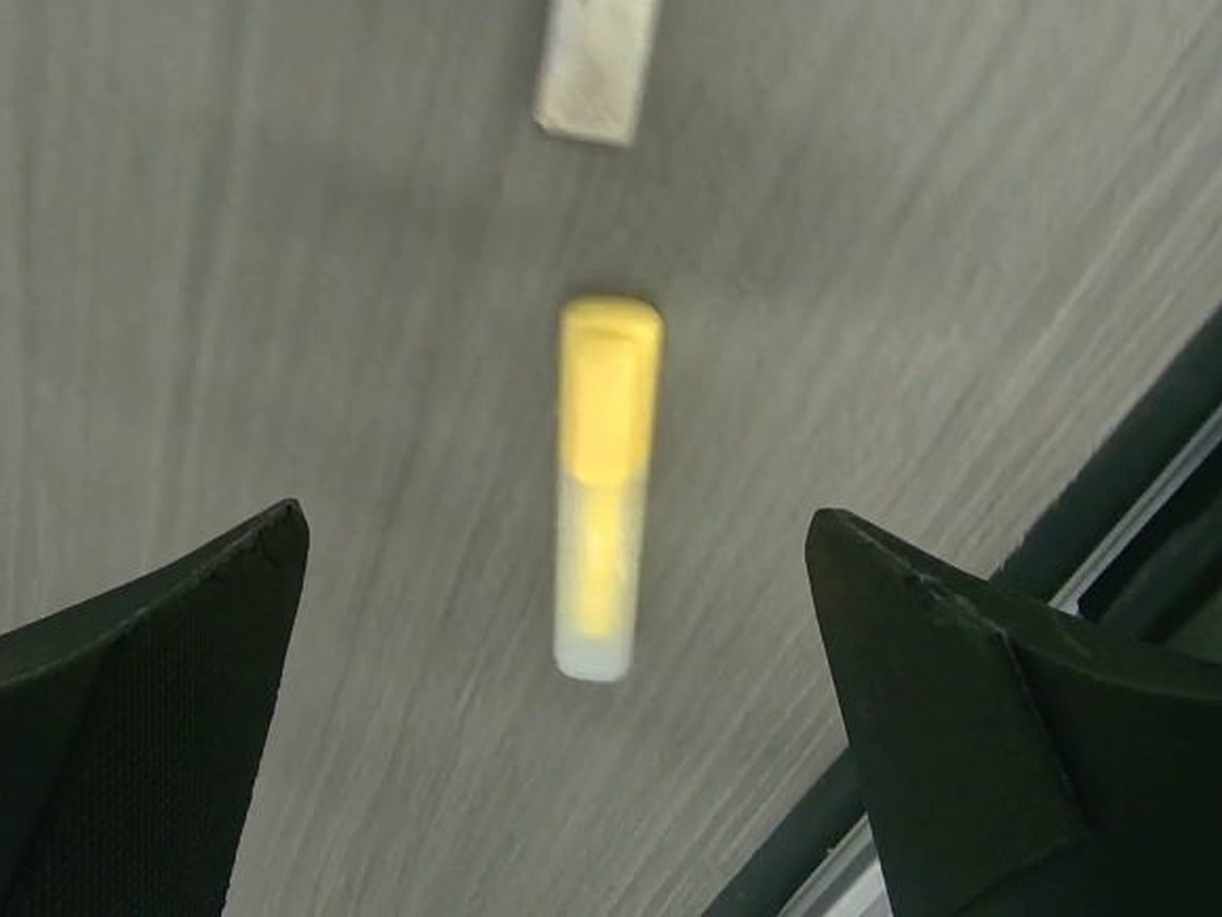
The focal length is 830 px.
Prompt: Determine the physical width of the yellow highlighter. Give it in centimetres.
Response: 2.2 centimetres.

Prompt: Estimate the camera's range to the yellow highlighter. Give it in centimetres.
Response: 19.4 centimetres.

